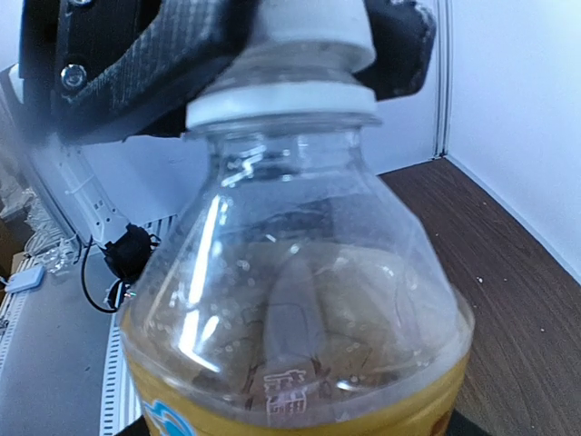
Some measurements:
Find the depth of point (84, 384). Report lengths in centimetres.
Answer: ~39.1 cm.
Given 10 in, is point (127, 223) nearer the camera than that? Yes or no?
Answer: No.
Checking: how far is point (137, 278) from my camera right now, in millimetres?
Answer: ~503 mm.
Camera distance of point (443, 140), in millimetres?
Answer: ~749 mm.
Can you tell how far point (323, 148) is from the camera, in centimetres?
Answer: ~6.1 cm.
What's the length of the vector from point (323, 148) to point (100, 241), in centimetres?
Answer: ~48.5 cm.
